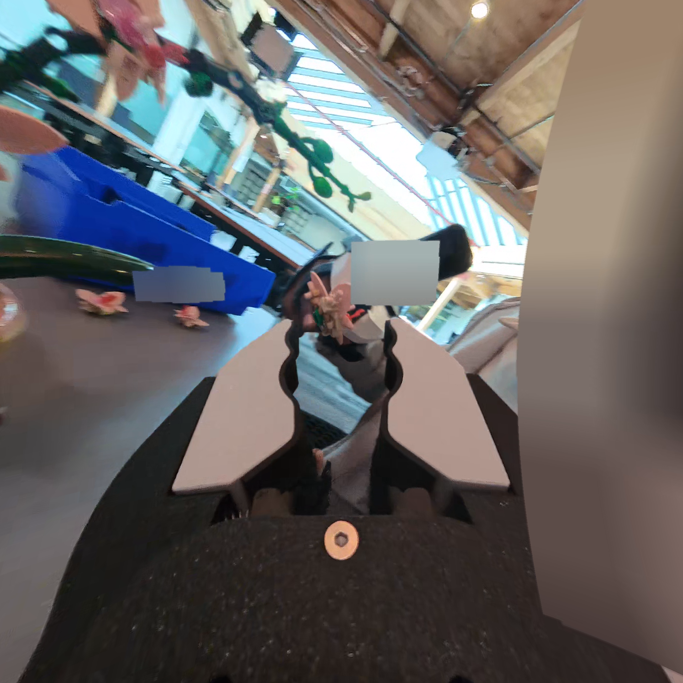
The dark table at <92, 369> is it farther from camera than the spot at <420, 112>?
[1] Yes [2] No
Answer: [2] No
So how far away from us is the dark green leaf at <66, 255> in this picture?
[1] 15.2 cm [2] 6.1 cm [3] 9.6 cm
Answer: [1] 15.2 cm
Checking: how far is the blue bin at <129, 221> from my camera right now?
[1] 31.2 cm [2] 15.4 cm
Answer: [1] 31.2 cm
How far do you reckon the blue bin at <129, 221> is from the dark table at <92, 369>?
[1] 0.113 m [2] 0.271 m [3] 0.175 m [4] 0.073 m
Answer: [3] 0.175 m
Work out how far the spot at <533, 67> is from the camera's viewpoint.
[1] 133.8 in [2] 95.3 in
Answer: [2] 95.3 in
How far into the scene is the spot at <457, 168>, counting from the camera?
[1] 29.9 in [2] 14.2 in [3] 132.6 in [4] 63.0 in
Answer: [3] 132.6 in
